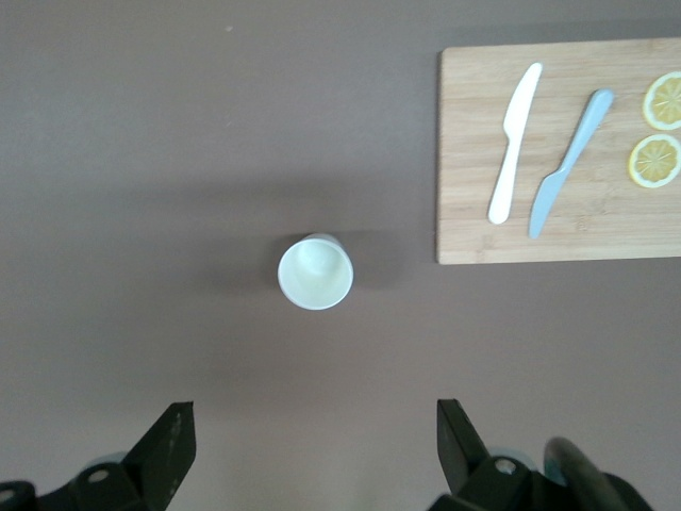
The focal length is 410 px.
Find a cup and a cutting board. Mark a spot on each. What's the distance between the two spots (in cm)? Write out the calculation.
Cup: pixel (315, 274), depth ≈ 47.0 cm
Cutting board: pixel (603, 217), depth ≈ 48.0 cm
Gap in the image plane ≈ 34.4 cm
Depth gap = 48.0 - 47.0 = 1.0 cm
Total distance = sqrt(gap in the image plane^2 + depth gap^2) = sqrt(34.4^2 + 1.0^2) = 34.4 cm
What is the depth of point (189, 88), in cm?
45.6
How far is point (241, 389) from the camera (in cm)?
55.1
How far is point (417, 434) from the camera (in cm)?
56.7
